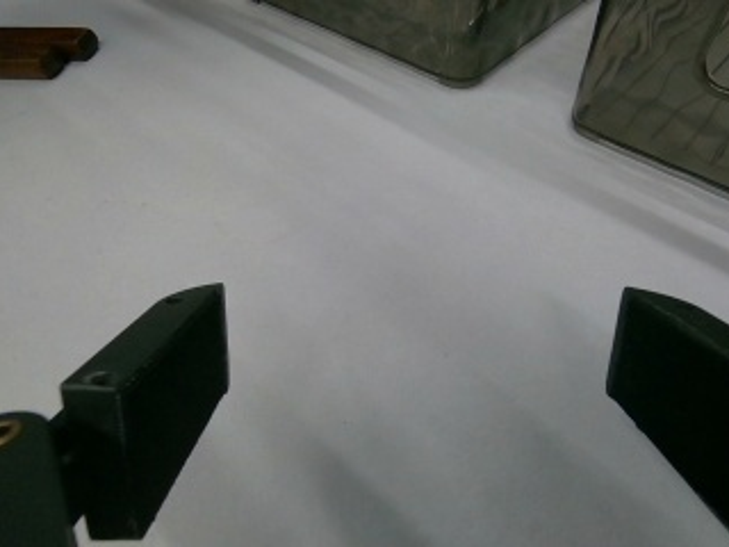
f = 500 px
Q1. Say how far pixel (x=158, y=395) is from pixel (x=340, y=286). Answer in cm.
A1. It comes to 8.3 centimeters.

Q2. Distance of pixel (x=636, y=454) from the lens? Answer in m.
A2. 0.111 meters from the camera.

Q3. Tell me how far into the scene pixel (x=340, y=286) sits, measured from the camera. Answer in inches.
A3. The depth is 5.7 inches.

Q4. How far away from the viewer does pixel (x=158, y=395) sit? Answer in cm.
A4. Looks like 6.7 centimeters.

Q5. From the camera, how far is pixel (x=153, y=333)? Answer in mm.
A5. Somewhere near 72 millimeters.

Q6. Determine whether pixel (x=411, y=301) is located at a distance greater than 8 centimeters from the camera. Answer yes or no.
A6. yes

